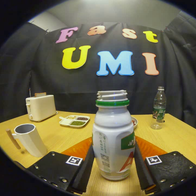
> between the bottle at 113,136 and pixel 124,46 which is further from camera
Pixel 124,46
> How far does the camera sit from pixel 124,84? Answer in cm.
77 centimeters
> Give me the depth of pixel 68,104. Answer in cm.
85 centimeters
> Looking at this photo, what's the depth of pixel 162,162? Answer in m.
0.04 meters
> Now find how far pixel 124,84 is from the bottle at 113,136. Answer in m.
0.74 meters
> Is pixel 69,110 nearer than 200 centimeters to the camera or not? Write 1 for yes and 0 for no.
1
